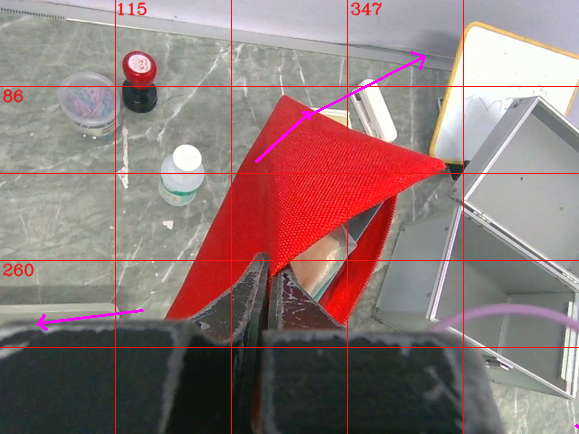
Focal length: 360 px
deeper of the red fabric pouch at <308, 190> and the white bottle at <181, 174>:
The white bottle.
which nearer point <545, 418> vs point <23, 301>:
Point <23, 301>.
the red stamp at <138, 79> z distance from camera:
39 centimeters.
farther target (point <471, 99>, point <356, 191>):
Point <471, 99>.
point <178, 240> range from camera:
43 centimeters.
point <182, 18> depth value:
50 centimeters.
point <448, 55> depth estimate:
70 centimeters.
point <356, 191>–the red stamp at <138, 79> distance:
35 centimeters.
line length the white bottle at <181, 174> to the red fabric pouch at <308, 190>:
25 centimeters.
